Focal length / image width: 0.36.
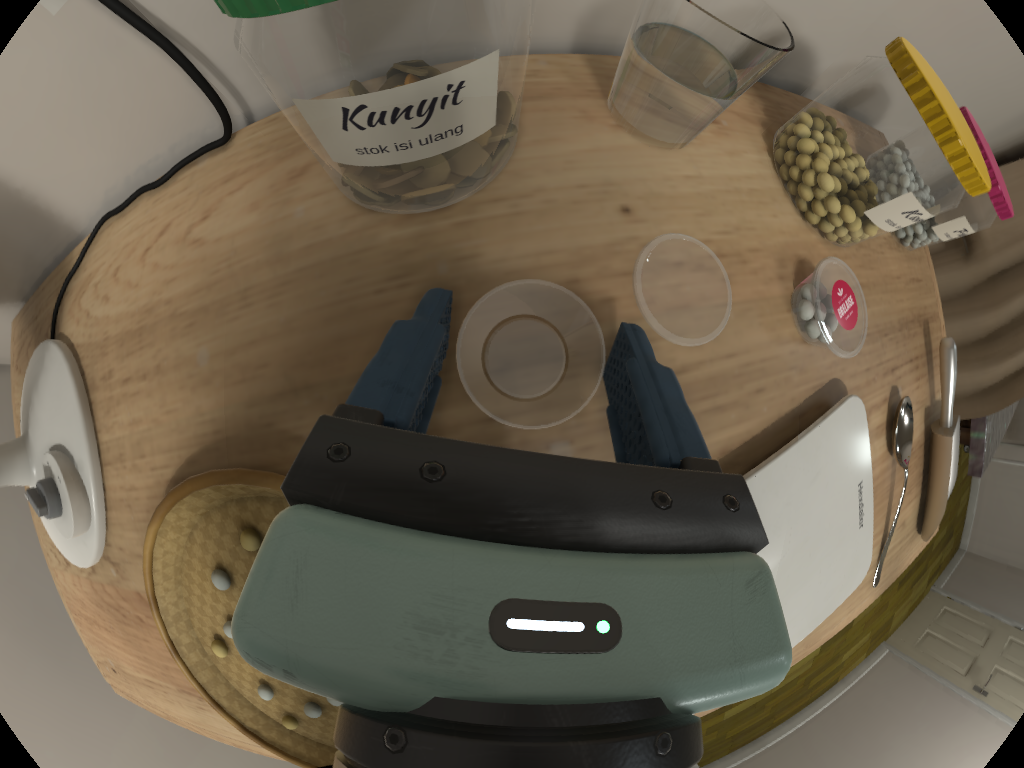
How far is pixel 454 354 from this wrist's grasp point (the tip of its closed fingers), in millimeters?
38

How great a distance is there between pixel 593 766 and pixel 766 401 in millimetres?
209

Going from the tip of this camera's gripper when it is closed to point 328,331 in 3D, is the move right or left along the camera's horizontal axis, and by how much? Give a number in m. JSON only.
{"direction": "left", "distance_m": 0.097}

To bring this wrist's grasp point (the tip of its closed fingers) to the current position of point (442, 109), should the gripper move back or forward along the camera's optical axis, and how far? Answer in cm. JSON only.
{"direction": "back", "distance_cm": 6.1}

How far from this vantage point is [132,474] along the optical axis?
5.91 inches

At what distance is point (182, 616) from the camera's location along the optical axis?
14.4 centimetres

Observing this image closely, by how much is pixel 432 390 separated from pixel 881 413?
0.330 m

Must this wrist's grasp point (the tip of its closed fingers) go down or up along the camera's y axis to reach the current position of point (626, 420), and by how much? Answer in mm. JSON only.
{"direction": "down", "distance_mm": 34}

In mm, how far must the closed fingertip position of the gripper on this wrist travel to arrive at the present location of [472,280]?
41

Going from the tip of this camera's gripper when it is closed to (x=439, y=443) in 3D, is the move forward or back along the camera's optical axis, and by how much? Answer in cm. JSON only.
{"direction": "back", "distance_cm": 8.5}

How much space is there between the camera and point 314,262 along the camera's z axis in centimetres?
16.0

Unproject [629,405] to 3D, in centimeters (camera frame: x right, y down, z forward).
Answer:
(4.0, 0.7, 12.2)

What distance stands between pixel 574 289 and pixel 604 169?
2.89 inches

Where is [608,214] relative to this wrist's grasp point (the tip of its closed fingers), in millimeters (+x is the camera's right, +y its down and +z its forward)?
(41, -66, 18)

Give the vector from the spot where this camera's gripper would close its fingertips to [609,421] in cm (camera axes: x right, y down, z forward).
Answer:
(2.8, 3.5, -1.9)

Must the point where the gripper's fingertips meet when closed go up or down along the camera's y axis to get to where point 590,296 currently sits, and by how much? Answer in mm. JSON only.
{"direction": "up", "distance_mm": 21}

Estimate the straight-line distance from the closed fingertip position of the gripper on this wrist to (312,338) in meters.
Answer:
0.107

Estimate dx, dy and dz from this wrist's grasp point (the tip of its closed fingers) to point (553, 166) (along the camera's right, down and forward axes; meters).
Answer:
(0.013, -0.093, 0.016)

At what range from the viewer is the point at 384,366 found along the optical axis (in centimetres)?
9.6

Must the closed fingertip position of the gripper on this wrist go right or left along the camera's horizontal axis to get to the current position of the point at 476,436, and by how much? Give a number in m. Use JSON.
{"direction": "left", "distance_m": 0.025}
